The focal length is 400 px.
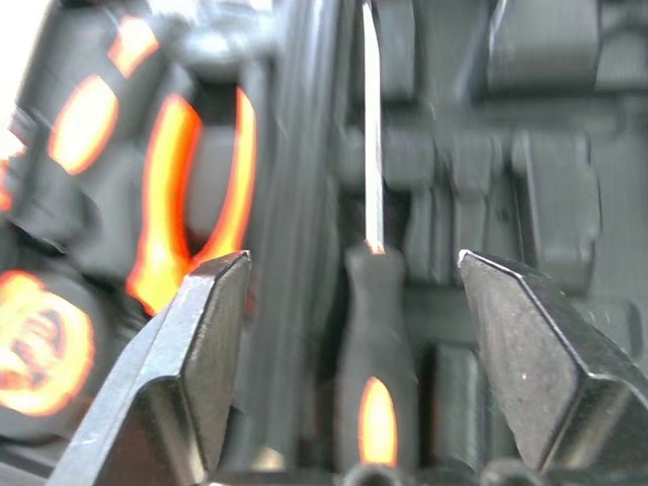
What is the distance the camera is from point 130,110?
16.6cm

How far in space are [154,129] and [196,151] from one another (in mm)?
20

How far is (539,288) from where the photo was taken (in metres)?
0.101

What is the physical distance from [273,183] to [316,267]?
0.034 metres

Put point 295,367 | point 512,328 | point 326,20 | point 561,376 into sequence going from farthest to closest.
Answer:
point 326,20, point 295,367, point 512,328, point 561,376

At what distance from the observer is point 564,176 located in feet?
0.402

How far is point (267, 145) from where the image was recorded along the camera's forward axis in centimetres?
14.6

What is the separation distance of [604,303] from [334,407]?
0.086 m

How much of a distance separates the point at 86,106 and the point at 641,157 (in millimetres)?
215

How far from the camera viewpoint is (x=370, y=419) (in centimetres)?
11.0

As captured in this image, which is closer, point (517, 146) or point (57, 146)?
point (517, 146)

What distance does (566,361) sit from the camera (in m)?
0.065

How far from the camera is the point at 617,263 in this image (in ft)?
0.399

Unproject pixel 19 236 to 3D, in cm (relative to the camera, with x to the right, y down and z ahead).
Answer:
(-12.8, -0.3, 16.6)

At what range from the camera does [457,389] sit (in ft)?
0.370

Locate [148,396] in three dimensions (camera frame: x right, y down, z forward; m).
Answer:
(-0.026, 0.023, 0.060)

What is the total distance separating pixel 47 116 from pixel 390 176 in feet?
0.523

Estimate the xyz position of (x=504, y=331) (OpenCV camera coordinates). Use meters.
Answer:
(0.049, 0.024, 0.107)

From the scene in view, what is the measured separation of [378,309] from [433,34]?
10.6 cm

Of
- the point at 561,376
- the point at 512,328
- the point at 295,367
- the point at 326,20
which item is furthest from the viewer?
the point at 326,20

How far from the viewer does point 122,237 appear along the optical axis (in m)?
0.156

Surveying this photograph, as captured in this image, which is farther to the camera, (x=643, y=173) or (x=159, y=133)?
(x=159, y=133)

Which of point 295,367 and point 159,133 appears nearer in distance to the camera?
point 295,367
